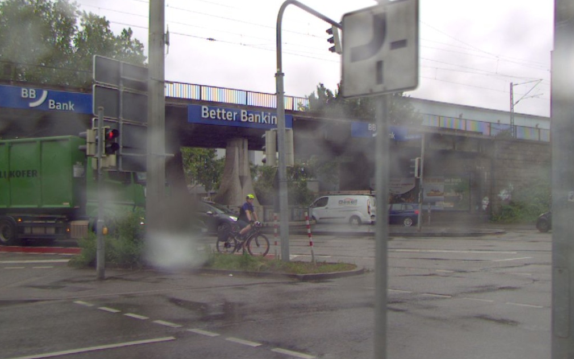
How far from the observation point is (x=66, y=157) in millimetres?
19076

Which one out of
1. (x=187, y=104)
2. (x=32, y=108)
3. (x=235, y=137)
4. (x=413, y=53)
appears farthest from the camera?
(x=235, y=137)

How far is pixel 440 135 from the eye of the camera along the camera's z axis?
4251cm

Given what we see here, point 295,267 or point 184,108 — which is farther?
point 184,108

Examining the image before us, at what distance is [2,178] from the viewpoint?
20.0 metres

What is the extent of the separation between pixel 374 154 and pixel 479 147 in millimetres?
44498

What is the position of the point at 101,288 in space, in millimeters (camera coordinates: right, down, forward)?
(-3198, 1811, 9359)

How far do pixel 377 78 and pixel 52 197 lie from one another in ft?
61.8

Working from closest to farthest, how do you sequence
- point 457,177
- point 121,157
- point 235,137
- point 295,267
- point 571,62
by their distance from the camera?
point 571,62 < point 295,267 < point 121,157 < point 235,137 < point 457,177

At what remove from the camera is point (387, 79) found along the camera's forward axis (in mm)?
2602

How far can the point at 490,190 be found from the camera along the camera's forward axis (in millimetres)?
44263

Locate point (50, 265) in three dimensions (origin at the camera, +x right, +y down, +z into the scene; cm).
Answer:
(-566, 197, 1287)

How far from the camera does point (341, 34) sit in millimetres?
2825

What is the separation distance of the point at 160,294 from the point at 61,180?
8.08 m

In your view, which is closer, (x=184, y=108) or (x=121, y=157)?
(x=121, y=157)

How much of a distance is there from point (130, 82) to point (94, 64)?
108 cm

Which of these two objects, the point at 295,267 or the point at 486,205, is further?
the point at 486,205

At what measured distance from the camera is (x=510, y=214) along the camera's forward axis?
1693 inches

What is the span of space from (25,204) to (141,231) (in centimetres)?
936

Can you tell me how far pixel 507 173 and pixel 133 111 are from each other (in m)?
37.8

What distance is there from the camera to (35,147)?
19.4m

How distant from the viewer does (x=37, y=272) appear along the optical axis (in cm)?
1175

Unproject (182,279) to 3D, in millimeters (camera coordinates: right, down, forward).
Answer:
(-1987, 1823, 10413)
